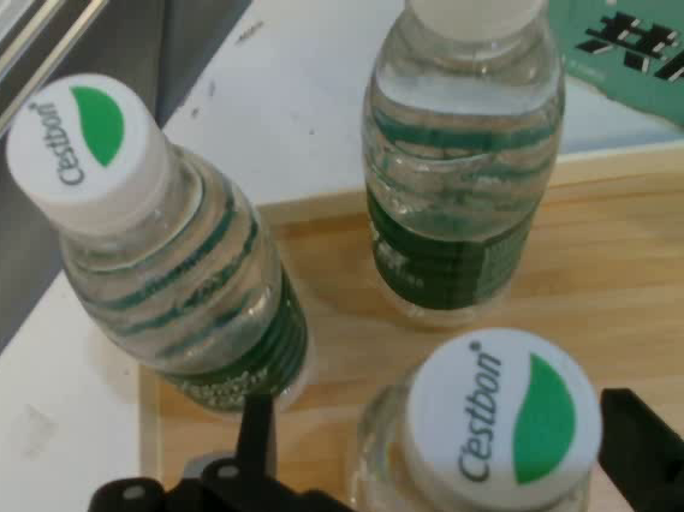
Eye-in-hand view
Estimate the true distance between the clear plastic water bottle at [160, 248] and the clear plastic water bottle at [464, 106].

8.5 cm

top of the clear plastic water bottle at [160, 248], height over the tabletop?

19.4 cm

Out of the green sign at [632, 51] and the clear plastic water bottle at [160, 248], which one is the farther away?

the green sign

